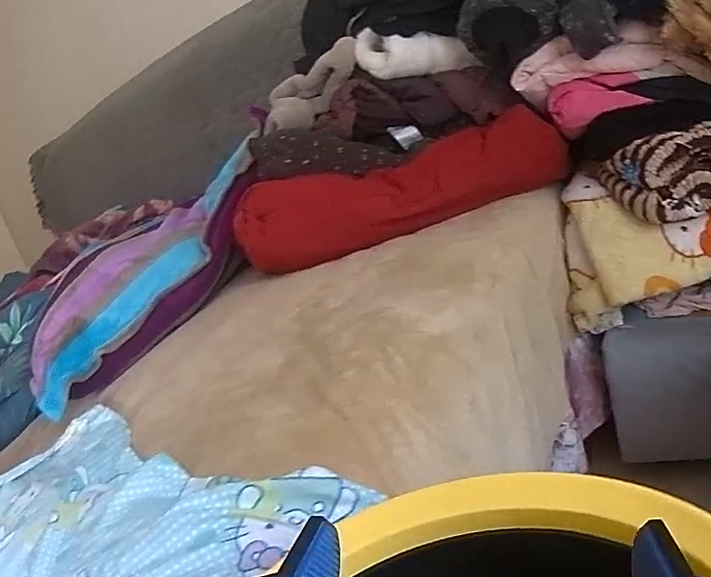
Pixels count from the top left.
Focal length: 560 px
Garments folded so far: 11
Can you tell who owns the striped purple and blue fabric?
No, I can see its stripes, but nothing in the photo shows me who owns it.

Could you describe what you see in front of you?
I see a tan, soft-covered surface with a red bolster, piles of clothes and fabrics, a light blue cartoon-print cloth, and a round yellow rim with a dark inside at the bottom.

Is the separation between the spot at pixel [201, 124] and the camera under 700 mm?
Nope.

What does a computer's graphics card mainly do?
It handles the calculations needed to draw images and video on the screen.

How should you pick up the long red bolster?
Grip it gently around the middle and lift slowly, so the soft fabric isn't snagged and the ends don't drag.

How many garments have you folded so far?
11 garments

Which is at a greater distance from the camera, the yellow-rimmed bin at [583, 513] or the spot at pixel [129, 425]?
The spot at pixel [129, 425].

Which is nearest the camera out of the spot at pixel [36, 435] and the spot at pixel [611, 143]?
The spot at pixel [611, 143].

Can you tell how far the spot at pixel [286, 327] is from the camera? Measure in mm. Roughly is fine.
649 mm.

